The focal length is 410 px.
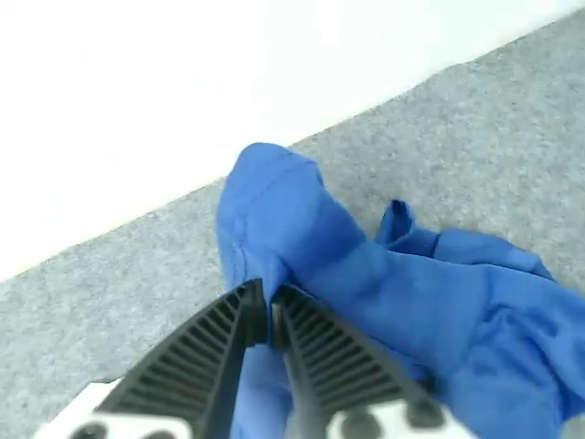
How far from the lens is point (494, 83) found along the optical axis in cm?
42.5

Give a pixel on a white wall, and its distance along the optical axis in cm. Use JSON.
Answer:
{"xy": [137, 91], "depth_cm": 33.1}

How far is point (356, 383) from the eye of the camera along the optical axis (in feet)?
0.286

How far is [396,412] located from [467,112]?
0.399 metres

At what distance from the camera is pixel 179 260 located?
387mm

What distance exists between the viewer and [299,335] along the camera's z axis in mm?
106

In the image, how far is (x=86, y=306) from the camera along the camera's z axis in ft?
1.236

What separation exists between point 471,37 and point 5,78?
0.421 metres

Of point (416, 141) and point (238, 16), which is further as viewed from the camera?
point (416, 141)

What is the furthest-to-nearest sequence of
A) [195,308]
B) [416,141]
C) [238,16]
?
[416,141] > [195,308] > [238,16]

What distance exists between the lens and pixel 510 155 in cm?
38.1

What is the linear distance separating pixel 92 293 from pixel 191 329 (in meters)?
0.323

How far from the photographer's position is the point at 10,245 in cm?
38.3

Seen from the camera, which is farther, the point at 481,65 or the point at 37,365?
the point at 481,65

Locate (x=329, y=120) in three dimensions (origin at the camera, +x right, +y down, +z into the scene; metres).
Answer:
(0.038, -0.106, 0.431)

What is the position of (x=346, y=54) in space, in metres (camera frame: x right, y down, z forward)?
(0.051, -0.157, 0.389)

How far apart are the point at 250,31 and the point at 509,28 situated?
0.288 metres

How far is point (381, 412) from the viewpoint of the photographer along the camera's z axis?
2.99 inches
